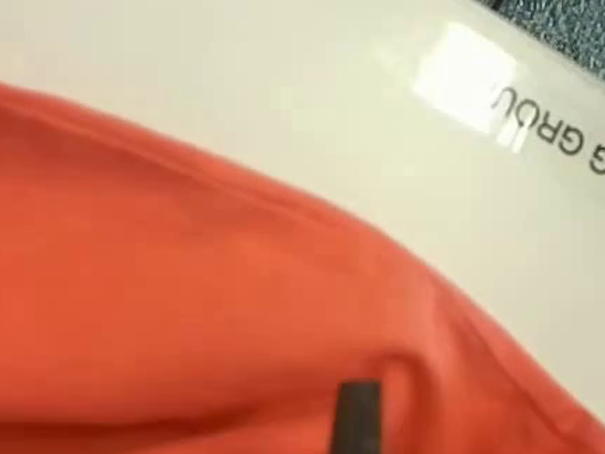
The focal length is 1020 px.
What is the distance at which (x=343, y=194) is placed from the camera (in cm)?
22.9

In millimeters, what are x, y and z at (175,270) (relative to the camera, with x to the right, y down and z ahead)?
(-24, 9, 202)

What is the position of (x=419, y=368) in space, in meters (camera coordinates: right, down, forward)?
(0.023, 0.028, 0.201)

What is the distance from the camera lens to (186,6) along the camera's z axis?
22.5 centimetres

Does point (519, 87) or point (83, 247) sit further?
point (519, 87)

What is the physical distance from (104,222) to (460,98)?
0.281 ft

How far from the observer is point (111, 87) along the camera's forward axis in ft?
0.726

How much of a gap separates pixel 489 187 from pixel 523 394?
0.173 ft

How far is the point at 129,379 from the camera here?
19.5cm

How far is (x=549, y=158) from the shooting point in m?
0.238

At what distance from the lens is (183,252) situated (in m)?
0.203

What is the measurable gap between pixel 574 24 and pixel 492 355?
935 mm

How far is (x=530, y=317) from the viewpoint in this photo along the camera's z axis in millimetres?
235

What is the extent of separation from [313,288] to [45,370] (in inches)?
2.08

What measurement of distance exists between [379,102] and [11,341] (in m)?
0.094

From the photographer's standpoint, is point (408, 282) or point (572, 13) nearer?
point (408, 282)

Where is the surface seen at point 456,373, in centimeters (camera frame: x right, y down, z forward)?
(3.1, 3.0, 20.4)

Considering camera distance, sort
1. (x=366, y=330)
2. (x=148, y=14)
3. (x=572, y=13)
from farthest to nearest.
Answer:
(x=572, y=13)
(x=148, y=14)
(x=366, y=330)

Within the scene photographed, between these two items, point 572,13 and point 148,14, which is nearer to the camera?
point 148,14

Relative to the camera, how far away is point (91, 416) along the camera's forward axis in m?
0.194

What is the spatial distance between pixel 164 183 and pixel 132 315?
27mm

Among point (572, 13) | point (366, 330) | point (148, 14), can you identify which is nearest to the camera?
point (366, 330)

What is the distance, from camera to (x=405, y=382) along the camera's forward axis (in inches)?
7.94
